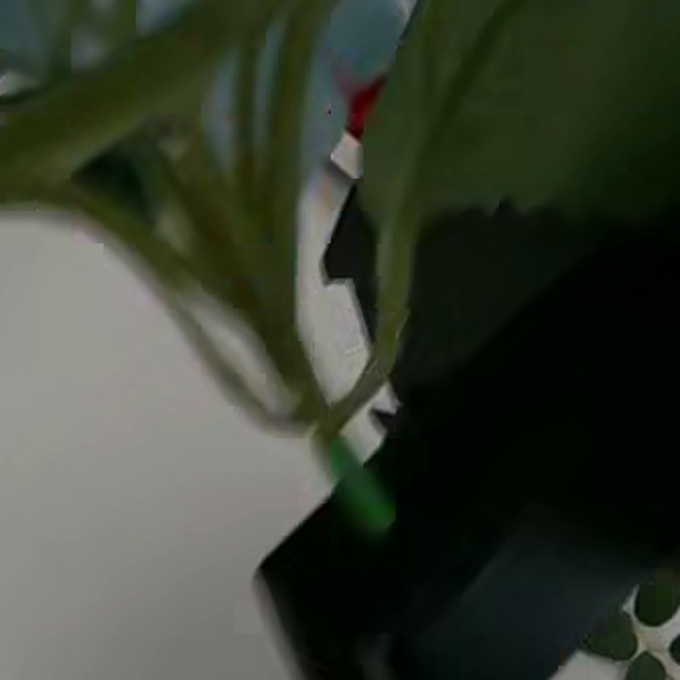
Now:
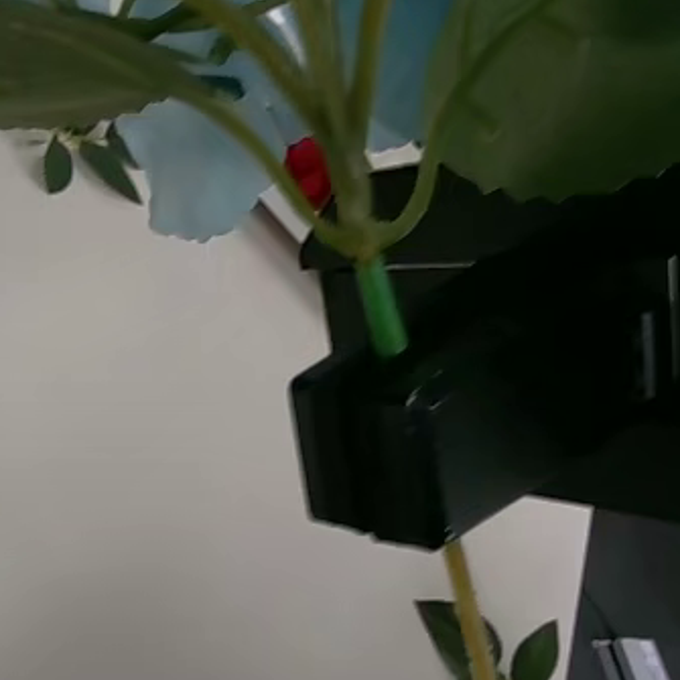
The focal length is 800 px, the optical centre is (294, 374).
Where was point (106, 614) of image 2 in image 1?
[205, 632]
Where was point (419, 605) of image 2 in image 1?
hidden
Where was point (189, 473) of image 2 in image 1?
[272, 468]
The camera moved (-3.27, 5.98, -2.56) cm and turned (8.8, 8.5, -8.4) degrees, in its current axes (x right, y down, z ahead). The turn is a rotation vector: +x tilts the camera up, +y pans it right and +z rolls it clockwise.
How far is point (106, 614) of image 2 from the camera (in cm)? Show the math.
Same point in image 1: (205, 632)
Lens distortion: small
Corrected for the turn = (205, 632) rotated by (-8.8, -8.5, 8.4) degrees = (22, 760)
Disparity in y = 760 − 614 = 146 px
Pixels from centre = 760 − 374 = 386 px
Depth = (focal length × move down − pixels from centre × move ahead) / disparity = (800 × 5.98 − 386 × (-2.56)) / 146 = (4784 − (-988.16)) / 146 = 5772.16 / 146 = 39.5 cm
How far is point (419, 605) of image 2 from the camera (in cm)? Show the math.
Same point in image 1: hidden, so can't triangulate
Depth ≈ 55.6 cm
